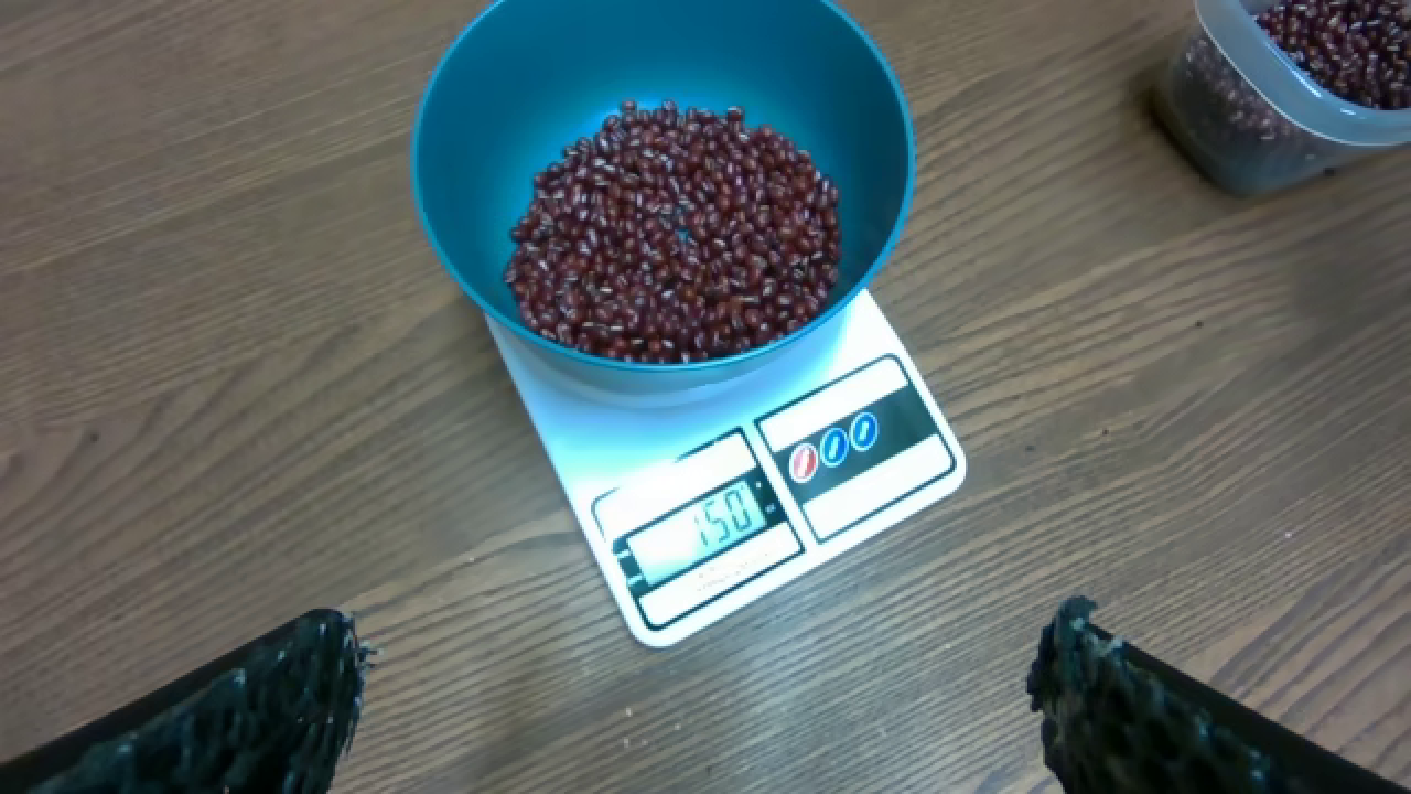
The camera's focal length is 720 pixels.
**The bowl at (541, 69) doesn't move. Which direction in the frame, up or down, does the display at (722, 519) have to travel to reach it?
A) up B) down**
A)

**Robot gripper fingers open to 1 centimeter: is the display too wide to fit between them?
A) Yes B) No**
A)

